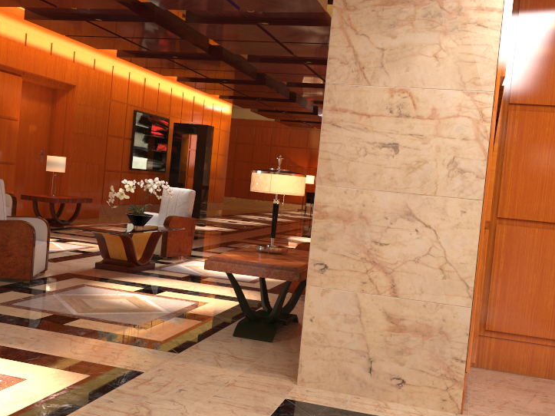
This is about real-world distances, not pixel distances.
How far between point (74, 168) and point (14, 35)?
119 inches

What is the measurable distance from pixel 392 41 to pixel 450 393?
2008 millimetres

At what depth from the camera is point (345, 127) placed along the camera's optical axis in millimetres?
3969

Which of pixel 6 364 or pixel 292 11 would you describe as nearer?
pixel 6 364

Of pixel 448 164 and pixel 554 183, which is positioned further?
pixel 554 183

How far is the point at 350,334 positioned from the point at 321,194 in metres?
0.83

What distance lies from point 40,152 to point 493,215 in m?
10.8

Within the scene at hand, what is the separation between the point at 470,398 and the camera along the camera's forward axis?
4.15m

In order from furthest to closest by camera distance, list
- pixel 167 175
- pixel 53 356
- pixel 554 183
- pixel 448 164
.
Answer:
1. pixel 167 175
2. pixel 554 183
3. pixel 53 356
4. pixel 448 164

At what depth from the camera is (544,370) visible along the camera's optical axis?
4794mm

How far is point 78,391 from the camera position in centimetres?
357

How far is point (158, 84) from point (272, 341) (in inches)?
532

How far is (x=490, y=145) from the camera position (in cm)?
377

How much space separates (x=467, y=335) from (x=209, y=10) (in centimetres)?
610

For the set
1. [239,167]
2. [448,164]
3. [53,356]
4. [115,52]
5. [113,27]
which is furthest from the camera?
[239,167]

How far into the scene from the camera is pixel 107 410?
11.0 ft

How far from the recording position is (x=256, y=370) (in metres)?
4.30

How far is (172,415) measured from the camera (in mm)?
3360

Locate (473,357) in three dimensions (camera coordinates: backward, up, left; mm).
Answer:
(-3851, -836, -1095)

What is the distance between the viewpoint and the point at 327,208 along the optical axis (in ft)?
13.1

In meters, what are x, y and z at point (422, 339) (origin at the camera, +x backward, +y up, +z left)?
(-3.88, -0.74, -0.82)

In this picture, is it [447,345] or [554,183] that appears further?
[554,183]

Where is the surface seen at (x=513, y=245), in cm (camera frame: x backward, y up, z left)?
(-480, -26, -165)
